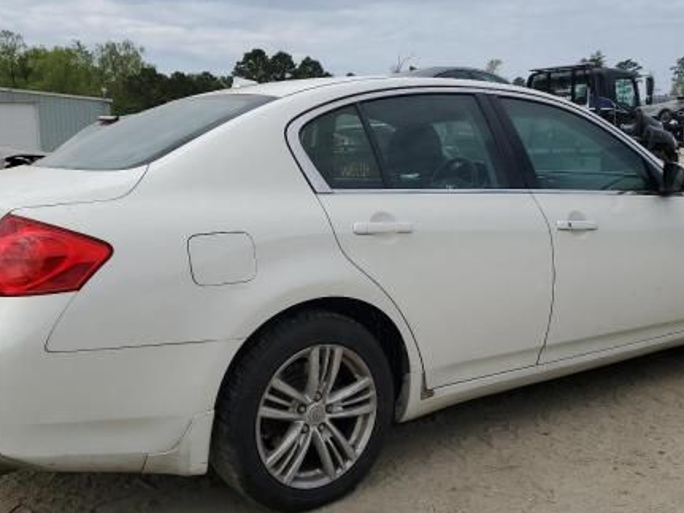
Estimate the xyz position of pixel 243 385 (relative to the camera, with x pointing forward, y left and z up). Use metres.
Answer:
(2.78, 0.32, -0.42)

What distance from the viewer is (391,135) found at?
3384mm

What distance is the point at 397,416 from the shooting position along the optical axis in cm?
334

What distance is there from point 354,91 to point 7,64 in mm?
84508

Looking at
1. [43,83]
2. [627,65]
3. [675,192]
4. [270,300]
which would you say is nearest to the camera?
[270,300]

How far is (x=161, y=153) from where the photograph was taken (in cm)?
296

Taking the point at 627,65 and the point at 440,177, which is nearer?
the point at 440,177

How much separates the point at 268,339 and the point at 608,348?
1.87 m

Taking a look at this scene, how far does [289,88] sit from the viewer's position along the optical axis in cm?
341

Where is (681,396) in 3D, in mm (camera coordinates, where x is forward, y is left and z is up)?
(4195, -1709, -702)

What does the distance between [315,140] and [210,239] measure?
25.7 inches

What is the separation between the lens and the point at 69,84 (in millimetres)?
77892

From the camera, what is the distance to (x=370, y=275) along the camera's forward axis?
3.08m

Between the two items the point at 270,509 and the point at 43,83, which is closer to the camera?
the point at 270,509

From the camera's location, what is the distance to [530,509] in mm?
3036

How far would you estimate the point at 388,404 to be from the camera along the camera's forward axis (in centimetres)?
317

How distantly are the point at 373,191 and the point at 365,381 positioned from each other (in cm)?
72

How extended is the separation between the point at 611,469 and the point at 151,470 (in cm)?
182

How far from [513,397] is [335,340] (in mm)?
1598

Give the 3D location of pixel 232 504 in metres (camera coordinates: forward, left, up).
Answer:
(3.16, 0.41, -0.93)

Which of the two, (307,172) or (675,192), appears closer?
(307,172)

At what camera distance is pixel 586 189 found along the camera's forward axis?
154 inches

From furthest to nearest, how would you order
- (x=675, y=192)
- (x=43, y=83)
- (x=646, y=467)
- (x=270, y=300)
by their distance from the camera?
1. (x=43, y=83)
2. (x=675, y=192)
3. (x=646, y=467)
4. (x=270, y=300)
